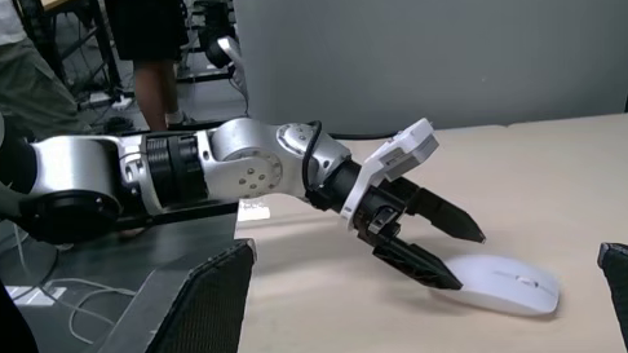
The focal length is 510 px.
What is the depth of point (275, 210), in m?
0.551
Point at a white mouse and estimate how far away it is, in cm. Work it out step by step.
Position in the image: (496, 283)
Endpoints: (454, 275), (558, 295)
Size in the image = sqrt((558 - 454)^2 + (295 - 275)^2) = 106 px
Physical size ≈ 8.6 cm
Depth = focal length * physical size / size in the image = 510 * 8.6 / 106 = 41.4 cm
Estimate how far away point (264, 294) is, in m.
0.426
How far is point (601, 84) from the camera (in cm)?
82.4
